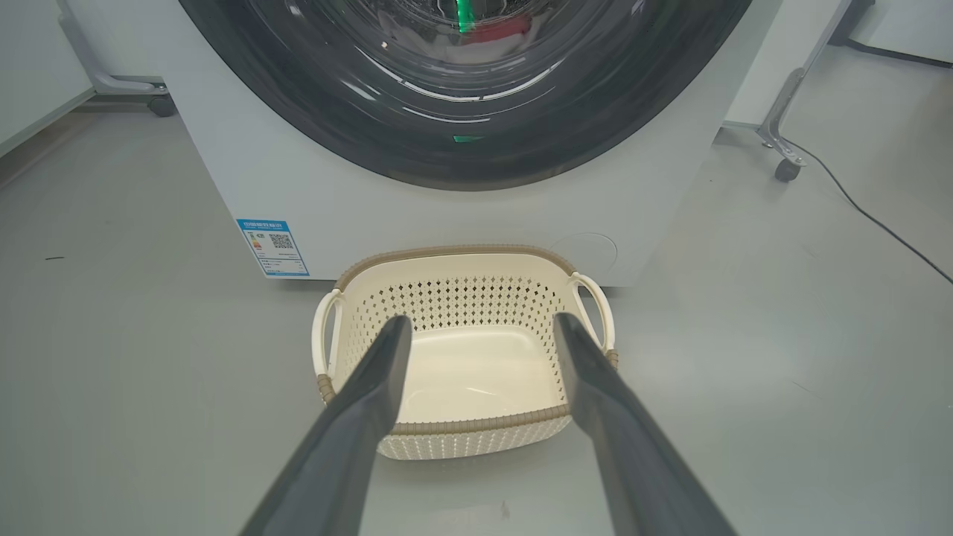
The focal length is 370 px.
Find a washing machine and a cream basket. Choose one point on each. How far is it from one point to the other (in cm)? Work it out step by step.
Washing machine: at (408, 123), depth ≈ 33.2 cm
Cream basket: at (481, 295), depth ≈ 51.1 cm
Gap across the image ≈ 17.4 cm
Depth gap = 51.1 - 33.2 = 17.9 cm
Total distance = sqrt(gap across the image^2 + depth gap^2) = sqrt(17.4^2 + 17.9^2) = 25.0 cm
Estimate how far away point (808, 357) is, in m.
0.564
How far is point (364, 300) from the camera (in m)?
0.434
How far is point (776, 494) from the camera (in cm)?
41.7
